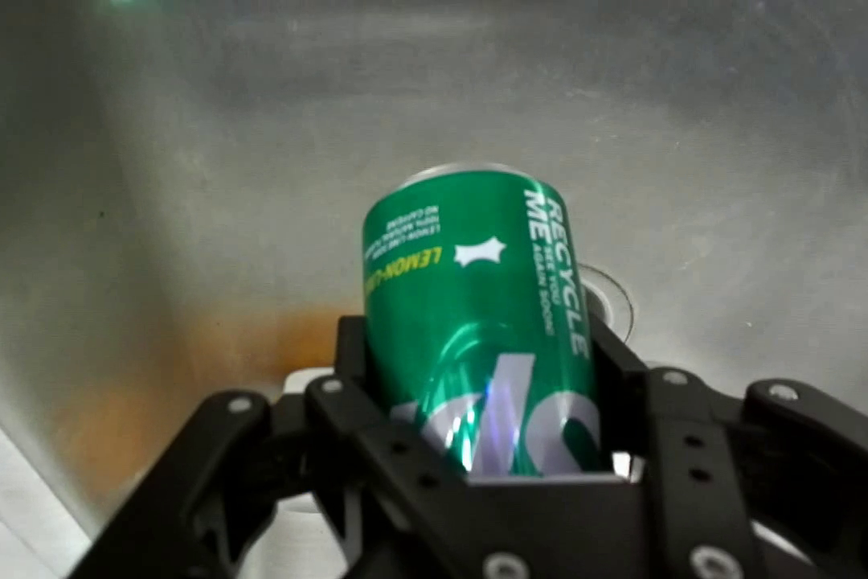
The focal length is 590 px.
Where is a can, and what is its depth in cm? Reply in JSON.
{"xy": [466, 290], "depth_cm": 13.2}
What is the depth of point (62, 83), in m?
0.16
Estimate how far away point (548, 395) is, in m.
0.12
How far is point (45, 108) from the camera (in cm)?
15.3
